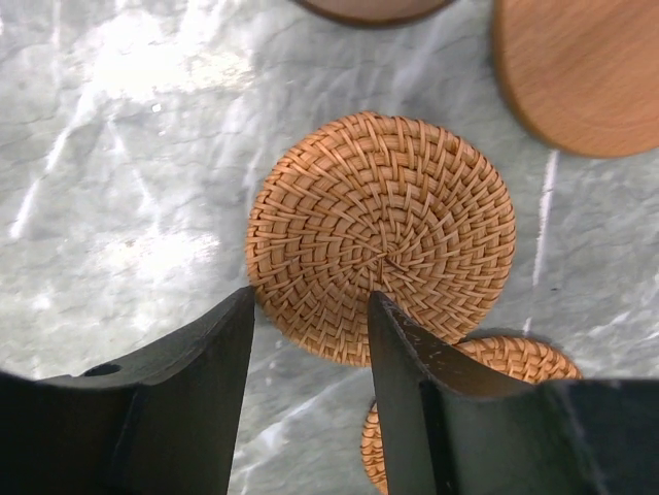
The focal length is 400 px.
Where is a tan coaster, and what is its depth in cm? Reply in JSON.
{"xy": [387, 205], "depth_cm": 13.9}
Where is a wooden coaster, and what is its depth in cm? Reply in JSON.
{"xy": [578, 66], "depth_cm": 12.6}
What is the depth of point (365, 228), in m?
0.141
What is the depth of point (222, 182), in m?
0.138
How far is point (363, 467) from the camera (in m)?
0.194
